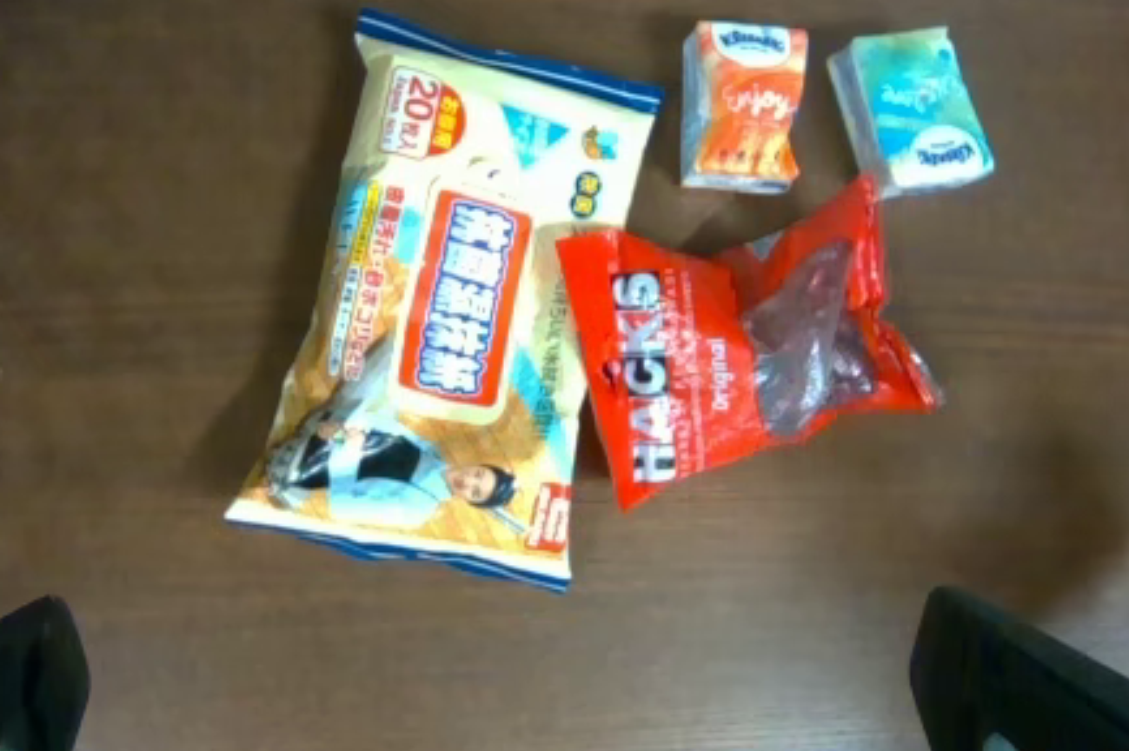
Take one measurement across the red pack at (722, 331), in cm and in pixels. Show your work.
Physical size ≈ 12.4 cm
Endpoints: (587, 376), (885, 279)
Size in the image = √((885 - 587)² + (376 - 279)²) = 313 px
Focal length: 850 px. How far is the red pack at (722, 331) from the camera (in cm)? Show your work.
Depth = focal length × physical size / size in the image = 850 × 12.4 / 313 = 33.7 cm
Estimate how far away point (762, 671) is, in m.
0.370
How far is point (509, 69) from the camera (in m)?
0.369
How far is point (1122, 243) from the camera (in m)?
0.431
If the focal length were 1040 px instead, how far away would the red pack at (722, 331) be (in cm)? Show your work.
Depth = focal length × physical size / size in the image = 1040 × 12.4 / 313 = 41.2 cm
